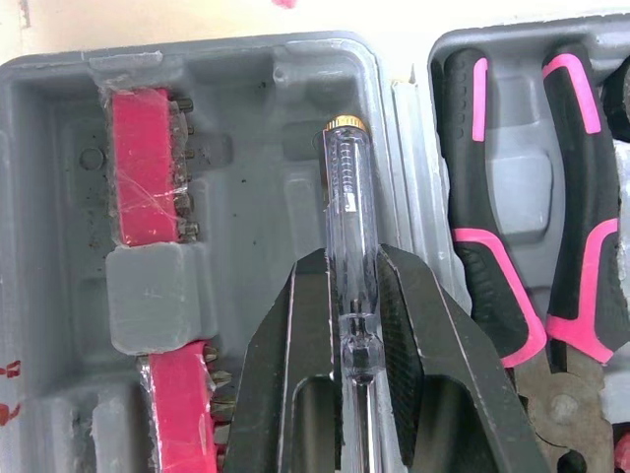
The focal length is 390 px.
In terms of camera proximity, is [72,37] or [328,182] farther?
[72,37]

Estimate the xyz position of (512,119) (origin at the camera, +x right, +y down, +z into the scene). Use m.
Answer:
(0.065, -0.040, 0.126)

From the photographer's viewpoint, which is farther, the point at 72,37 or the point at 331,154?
the point at 72,37

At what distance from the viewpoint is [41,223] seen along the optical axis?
11.3 cm

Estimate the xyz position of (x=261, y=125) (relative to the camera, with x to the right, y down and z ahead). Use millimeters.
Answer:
(-17, -36, 120)

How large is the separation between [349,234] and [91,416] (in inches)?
3.66

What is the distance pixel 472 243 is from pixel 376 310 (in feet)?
0.134

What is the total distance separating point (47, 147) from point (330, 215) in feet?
0.294

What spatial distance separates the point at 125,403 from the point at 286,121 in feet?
0.318

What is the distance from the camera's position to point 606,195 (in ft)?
0.372

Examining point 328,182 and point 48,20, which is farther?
point 48,20

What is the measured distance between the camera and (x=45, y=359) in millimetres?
110

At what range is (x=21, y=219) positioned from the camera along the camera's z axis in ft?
0.358

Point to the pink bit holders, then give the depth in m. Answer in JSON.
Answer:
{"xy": [149, 168], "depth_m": 0.111}

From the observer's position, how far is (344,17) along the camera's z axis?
0.423ft

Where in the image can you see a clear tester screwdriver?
(347, 177)

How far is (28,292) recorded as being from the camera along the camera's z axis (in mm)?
109

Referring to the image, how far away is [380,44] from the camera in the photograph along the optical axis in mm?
129

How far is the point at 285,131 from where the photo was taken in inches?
4.67
